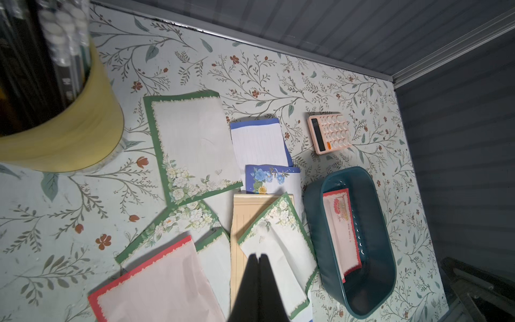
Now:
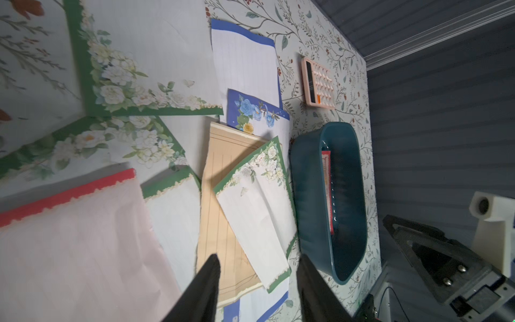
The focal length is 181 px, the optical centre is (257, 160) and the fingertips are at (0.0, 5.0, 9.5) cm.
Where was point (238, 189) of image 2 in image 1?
[257, 238]
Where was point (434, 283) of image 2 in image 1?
out of view
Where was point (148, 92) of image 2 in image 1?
[195, 186]
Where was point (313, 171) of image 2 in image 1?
[321, 214]
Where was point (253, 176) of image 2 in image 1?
[268, 226]
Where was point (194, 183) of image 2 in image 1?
[226, 237]
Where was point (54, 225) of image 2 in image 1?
[156, 270]
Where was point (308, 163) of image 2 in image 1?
[316, 209]
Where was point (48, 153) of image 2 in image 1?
[153, 232]
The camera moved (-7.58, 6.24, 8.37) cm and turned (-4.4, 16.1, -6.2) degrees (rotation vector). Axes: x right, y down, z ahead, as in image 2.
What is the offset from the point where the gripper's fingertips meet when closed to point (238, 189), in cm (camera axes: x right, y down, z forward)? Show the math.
Match in image 1: (257, 238)
Lens distortion: small
With the camera's turn undone = (257, 238) rotated by (4.4, -16.1, 6.2) degrees = (198, 222)
Shift in x = 198 - 238 = -40 px
Pixels from centre = 198 - 257 = -59 px
Depth = (focal length * move right - pixels from centre * move ahead) / shift = (181 * (-7.58) - (-59) * 8.37) / (-40) = (-1371.98 - (-493.83)) / (-40) = -878.15 / (-40) = 22.0 cm
Right of the camera ≈ -2.2 cm
Down from the camera ≈ 3.3 cm
From the fingertips = (right, down, depth) - fingertips = (-2.2, 3.3, 22.0) - (0.0, 5.0, 9.5) = (-2.2, -1.7, 12.5) cm
Between the fingers? no
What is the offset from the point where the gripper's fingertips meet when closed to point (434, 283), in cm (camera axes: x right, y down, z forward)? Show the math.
Match in image 1: out of view, so can't triangulate
Estimated depth ≈ 21.2 cm
Right of the camera ≈ 20.9 cm
Down from the camera ≈ 13.5 cm
From the fingertips = (right, down, depth) - fingertips = (20.9, 13.5, 21.2) - (0.0, 5.0, 9.5) = (20.9, 8.5, 11.7) cm
Between the fingers? no
